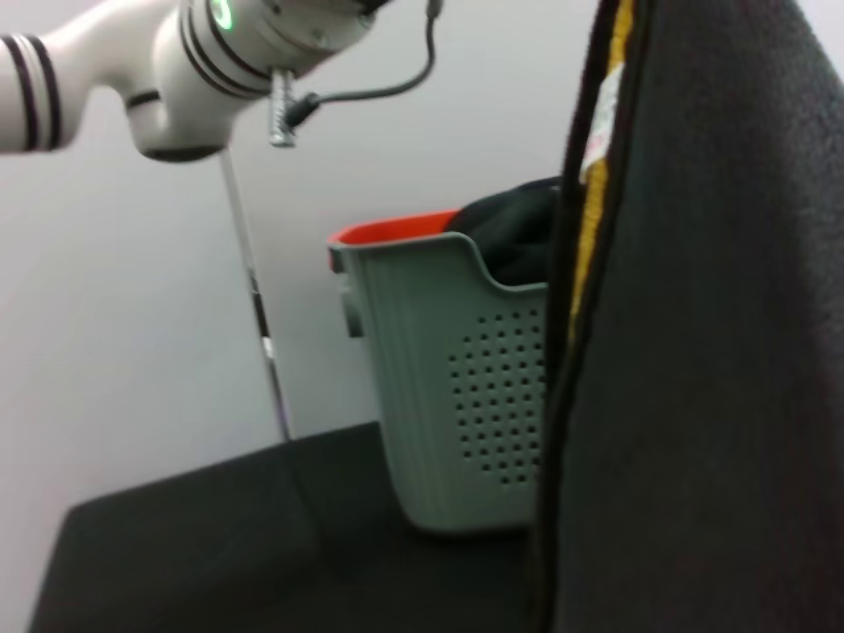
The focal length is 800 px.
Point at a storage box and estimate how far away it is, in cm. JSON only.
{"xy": [462, 383], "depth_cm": 47.7}
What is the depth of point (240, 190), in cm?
72.6
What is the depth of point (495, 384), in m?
0.48
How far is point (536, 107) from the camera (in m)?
0.78
